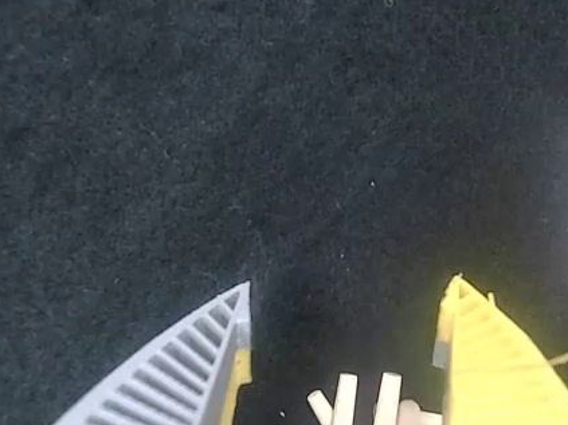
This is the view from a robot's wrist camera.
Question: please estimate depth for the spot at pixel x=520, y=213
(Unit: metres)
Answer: 0.165 meters

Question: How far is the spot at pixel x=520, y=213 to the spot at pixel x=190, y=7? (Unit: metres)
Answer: 0.104 meters

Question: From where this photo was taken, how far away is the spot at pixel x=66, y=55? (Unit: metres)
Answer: 0.154 meters

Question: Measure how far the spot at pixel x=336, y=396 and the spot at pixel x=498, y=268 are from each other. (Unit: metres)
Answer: 0.056 meters

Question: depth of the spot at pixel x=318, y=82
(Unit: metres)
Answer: 0.162 meters

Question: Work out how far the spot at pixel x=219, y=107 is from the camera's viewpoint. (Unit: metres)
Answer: 0.158 meters

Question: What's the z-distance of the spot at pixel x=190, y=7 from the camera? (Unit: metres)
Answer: 0.160 meters

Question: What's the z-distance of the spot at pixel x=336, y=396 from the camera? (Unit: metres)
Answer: 0.151 meters

